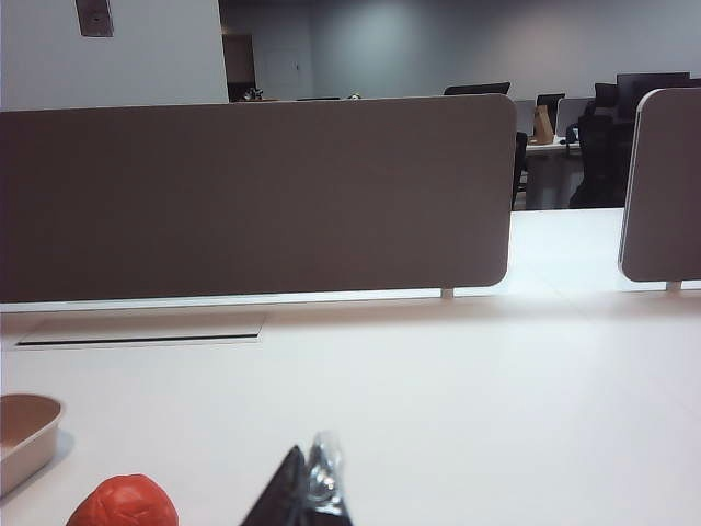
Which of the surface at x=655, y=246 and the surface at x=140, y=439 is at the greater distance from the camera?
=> The surface at x=655, y=246.
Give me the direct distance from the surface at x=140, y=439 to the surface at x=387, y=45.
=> 4.30 m.
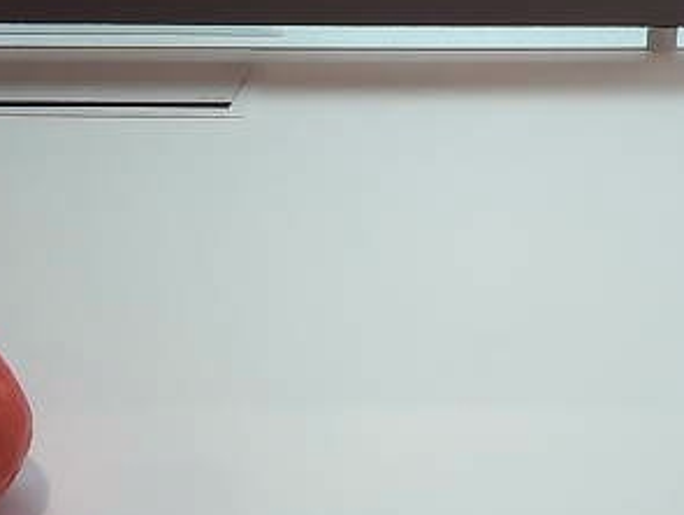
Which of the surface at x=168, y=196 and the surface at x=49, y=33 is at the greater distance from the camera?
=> The surface at x=49, y=33.
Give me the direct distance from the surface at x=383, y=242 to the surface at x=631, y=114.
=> 0.24 m.
